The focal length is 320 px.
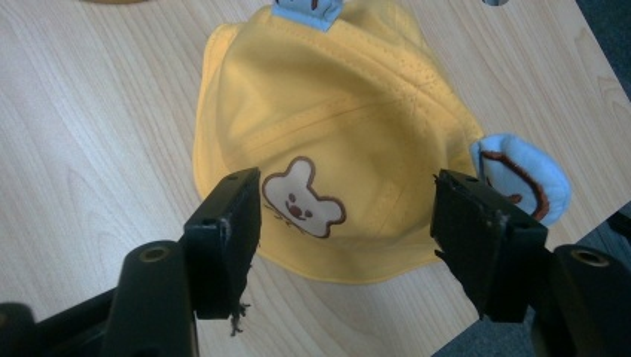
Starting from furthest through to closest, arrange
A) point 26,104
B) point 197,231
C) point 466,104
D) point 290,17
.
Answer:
point 466,104 > point 26,104 > point 290,17 > point 197,231

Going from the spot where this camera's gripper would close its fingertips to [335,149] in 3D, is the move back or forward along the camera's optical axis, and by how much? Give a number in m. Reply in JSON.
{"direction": "forward", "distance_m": 0.039}

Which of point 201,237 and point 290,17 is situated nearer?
point 201,237

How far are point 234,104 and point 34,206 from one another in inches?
5.90

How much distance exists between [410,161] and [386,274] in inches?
5.82

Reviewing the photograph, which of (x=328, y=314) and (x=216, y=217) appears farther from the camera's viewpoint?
(x=328, y=314)

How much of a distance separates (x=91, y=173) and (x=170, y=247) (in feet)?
0.61

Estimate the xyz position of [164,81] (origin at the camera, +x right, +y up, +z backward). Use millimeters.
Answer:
(-107, 69, -230)

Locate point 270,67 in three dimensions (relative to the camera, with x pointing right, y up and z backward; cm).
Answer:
(-2.2, 5.4, -15.7)

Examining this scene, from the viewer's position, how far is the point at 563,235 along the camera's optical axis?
0.29m

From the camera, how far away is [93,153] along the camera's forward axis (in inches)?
8.44

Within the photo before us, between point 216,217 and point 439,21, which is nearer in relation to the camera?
point 216,217

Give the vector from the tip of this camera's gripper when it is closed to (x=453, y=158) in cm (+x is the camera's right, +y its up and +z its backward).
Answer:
(4.0, 1.4, -0.2)

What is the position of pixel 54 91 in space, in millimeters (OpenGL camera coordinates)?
(-173, 58, -213)

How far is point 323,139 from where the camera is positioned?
15.3 centimetres

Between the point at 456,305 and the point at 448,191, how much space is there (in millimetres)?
214

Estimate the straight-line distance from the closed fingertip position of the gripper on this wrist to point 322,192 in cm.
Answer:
4.3

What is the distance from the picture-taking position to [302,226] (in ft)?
0.57

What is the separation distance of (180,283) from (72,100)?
0.724ft

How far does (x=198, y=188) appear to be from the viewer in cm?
22.0

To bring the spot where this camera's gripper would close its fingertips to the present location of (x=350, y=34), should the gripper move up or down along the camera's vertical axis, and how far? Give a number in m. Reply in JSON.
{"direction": "up", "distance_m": 0.058}

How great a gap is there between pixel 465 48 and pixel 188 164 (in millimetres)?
259

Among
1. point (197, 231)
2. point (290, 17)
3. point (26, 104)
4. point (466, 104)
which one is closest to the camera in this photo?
point (197, 231)

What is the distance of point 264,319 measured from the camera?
22.7 centimetres

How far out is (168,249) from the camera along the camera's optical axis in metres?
0.07

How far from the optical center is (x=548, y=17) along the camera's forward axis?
320 millimetres

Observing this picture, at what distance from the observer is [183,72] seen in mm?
233
